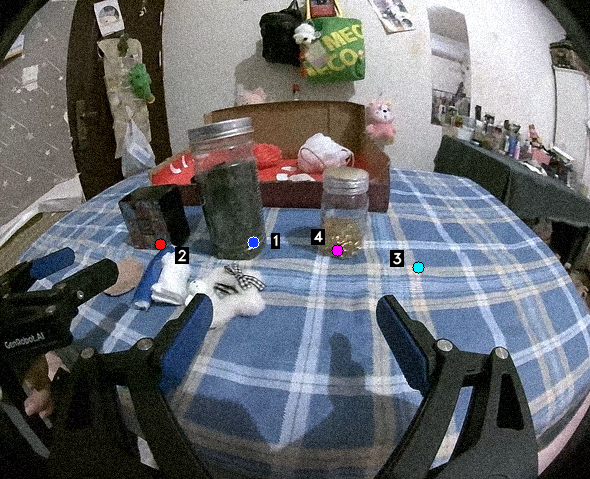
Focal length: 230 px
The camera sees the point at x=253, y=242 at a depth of 21 cm.
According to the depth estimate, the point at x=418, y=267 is 19 cm from the camera.
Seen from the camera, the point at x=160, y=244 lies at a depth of 23 cm.
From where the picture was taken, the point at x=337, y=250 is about 21 cm away.
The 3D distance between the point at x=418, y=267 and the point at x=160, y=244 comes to 27 cm.
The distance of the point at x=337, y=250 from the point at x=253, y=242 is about 8 cm.
